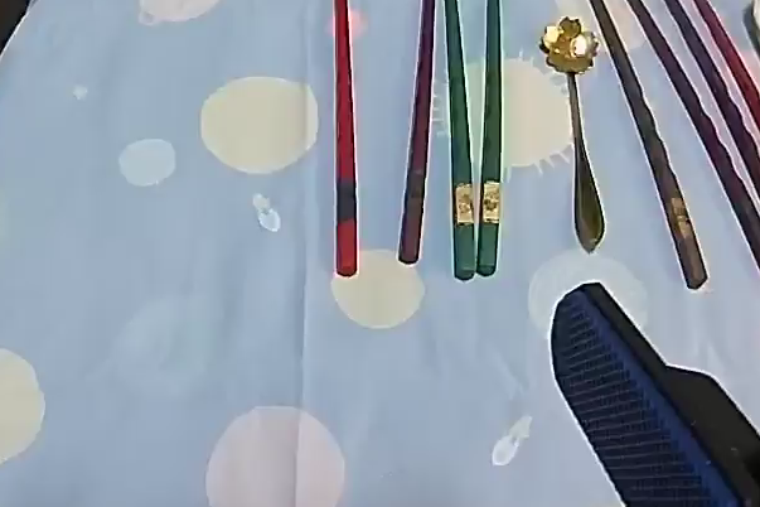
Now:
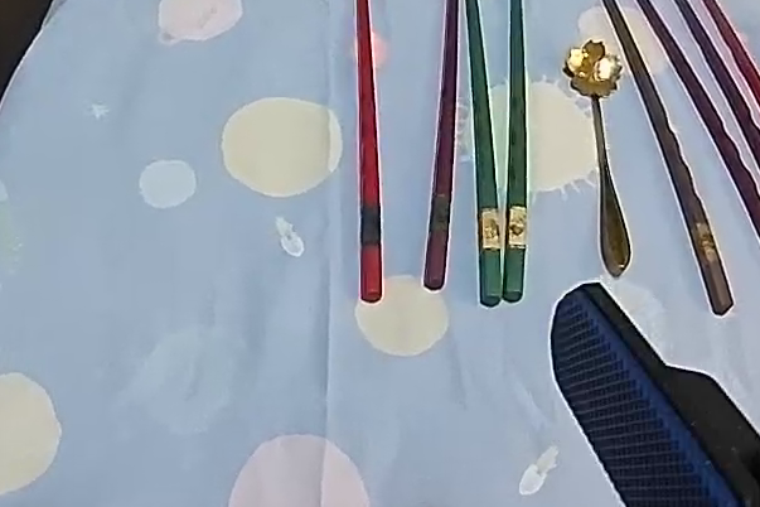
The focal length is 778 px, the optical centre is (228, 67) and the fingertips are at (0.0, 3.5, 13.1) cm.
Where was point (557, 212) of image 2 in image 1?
[532, 187]
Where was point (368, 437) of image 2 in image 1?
[344, 406]
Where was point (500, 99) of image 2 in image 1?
[476, 75]
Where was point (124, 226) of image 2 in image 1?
[105, 204]
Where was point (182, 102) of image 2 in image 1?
[162, 83]
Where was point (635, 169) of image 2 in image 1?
[611, 145]
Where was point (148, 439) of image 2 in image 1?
[128, 410]
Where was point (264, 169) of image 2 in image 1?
[242, 147]
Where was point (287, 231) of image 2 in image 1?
[264, 207]
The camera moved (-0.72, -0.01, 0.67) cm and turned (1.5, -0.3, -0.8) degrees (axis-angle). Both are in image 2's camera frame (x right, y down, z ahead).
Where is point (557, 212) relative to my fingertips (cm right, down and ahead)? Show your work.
In image 1: (532, 187)
Lens distortion: too large to triangulate
Depth ≈ 28.6 cm
Right of the camera ≈ 13.1 cm
Down from the camera ≈ 5.8 cm
Offset = (right, down, depth) - fingertips = (13.1, 5.8, 28.6) - (0.0, 3.5, 13.1) = (13.1, 2.3, 15.5) cm
Would closing now pinch that exact spot? no
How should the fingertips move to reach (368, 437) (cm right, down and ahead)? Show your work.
In image 1: (344, 406)
Lens distortion: too large to triangulate
Depth ≈ 23.2 cm
Right of the camera ≈ 4.6 cm
Down from the camera ≈ 12.1 cm
Offset = (right, down, depth) - fingertips = (4.6, 12.1, 23.2) - (0.0, 3.5, 13.1) = (4.6, 8.6, 10.1) cm
Would closing now pinch that exact spot? no
